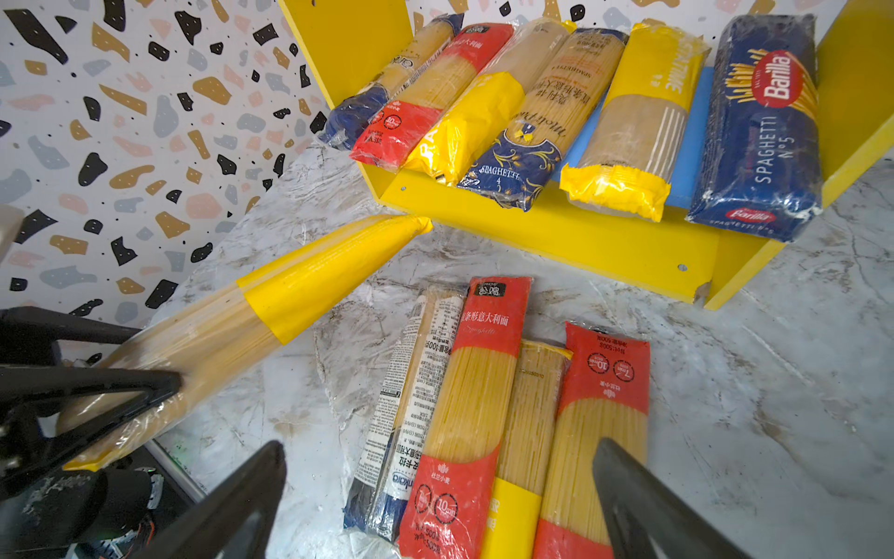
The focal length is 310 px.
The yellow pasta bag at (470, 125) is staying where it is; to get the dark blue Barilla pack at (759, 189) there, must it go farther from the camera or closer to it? farther
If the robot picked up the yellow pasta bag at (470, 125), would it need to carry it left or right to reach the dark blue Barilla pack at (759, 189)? right
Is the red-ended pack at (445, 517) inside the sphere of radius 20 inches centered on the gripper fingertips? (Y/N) Y
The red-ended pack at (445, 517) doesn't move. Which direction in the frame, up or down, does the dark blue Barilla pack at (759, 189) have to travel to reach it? down
